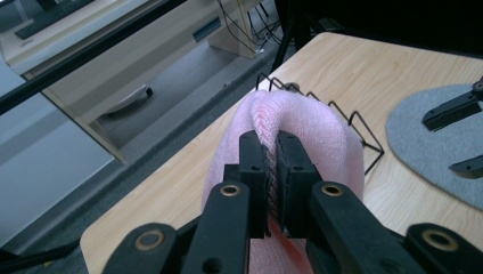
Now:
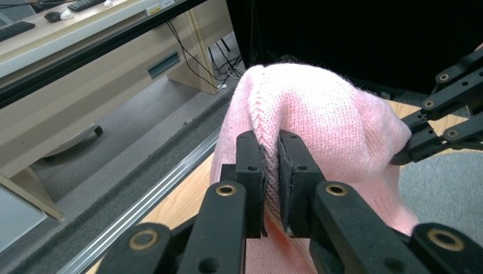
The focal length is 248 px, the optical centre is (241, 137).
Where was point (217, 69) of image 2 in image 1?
[255, 34]
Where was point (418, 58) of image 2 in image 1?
[464, 13]
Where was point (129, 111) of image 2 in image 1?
[175, 74]
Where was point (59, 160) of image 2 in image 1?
[119, 116]
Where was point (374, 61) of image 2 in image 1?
[414, 19]
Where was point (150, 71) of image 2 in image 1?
[195, 35]
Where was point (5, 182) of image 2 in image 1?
[85, 127]
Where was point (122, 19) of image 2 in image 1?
out of view
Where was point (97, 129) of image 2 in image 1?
[148, 90]
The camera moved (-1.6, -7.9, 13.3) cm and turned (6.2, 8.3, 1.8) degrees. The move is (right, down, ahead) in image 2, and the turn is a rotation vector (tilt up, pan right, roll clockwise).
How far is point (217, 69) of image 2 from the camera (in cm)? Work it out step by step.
Match in image 1: (255, 34)
Lens distortion: small
With the camera's turn undone = (255, 34) rotated by (-6.2, -8.3, -1.8) degrees = (216, 64)
Parallax in y = 64 - 69 = -5 px, too small to triangulate
Estimated depth ~ 189.7 cm
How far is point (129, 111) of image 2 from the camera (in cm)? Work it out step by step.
Match in image 1: (175, 74)
Lens distortion: small
With the camera's turn undone = (175, 74) rotated by (-6.2, -8.3, -1.8) degrees = (135, 102)
Parallax in y = 102 - 111 = -9 px, too small to triangulate
Estimated depth ~ 179.3 cm
